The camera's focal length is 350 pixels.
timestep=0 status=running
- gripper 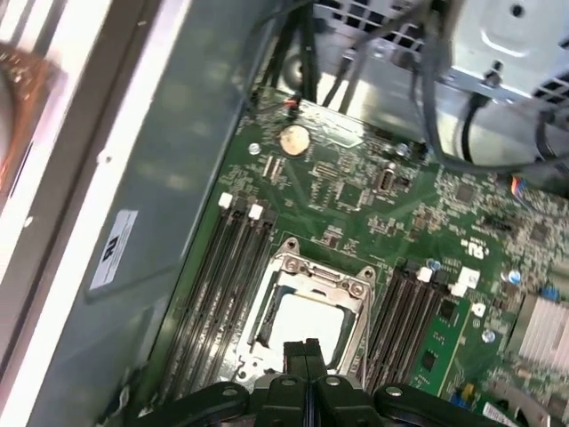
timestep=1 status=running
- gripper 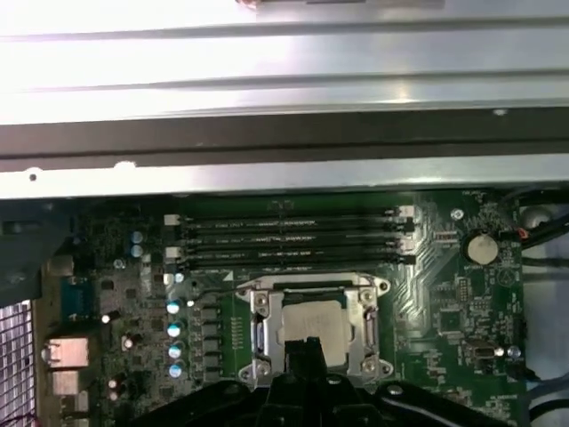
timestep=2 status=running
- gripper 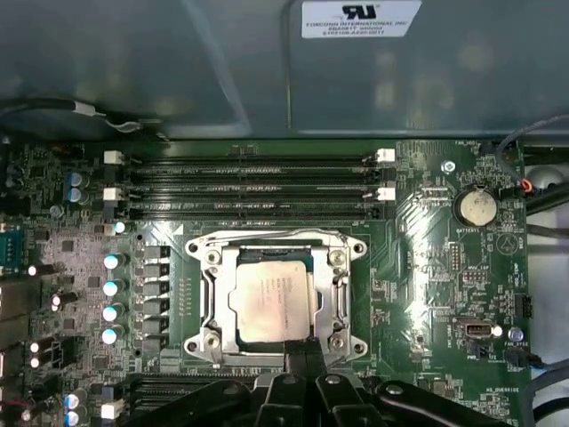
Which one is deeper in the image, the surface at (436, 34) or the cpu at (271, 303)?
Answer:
cpu at (271, 303)
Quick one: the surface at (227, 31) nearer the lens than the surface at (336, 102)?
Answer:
Yes
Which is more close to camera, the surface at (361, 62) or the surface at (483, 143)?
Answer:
surface at (361, 62)
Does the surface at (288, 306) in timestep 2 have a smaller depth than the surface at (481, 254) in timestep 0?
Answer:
Yes
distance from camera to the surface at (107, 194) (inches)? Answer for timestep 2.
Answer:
7.3
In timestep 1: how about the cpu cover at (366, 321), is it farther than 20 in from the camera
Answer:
No
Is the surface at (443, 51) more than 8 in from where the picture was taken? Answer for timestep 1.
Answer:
Yes
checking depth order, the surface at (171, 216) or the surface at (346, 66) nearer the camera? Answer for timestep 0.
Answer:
surface at (171, 216)
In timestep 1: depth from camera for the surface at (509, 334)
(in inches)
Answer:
9.3
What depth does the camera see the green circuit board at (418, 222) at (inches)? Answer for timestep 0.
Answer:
9.4
